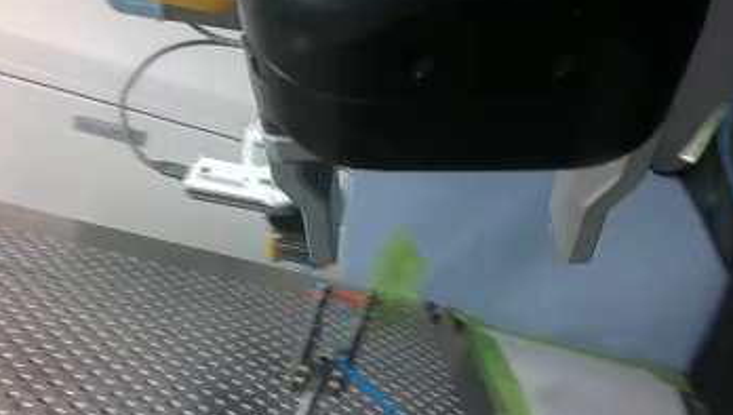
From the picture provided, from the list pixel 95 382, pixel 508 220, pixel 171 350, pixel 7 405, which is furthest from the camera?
pixel 508 220

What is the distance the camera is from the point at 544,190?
3.839ft

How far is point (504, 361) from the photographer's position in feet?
2.29

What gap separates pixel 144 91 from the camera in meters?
1.21

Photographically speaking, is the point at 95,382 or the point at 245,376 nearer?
the point at 95,382

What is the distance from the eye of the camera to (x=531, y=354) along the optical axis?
74.3cm

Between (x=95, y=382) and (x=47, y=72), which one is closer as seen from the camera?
(x=95, y=382)

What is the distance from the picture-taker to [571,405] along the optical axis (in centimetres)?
65.6

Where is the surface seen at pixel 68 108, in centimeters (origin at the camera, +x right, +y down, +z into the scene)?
(-49.7, -16.5, 110.7)

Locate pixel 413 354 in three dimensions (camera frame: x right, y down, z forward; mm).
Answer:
(48, 151, 648)

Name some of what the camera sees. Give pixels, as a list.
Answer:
- clip post [329, 319]

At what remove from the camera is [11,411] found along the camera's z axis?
1.351 feet

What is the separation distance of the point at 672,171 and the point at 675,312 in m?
0.36

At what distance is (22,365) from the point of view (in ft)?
1.50

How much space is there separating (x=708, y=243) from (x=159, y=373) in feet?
3.23

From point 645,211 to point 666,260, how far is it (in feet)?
0.39

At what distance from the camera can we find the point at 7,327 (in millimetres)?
492

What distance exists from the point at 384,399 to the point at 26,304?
30.1cm
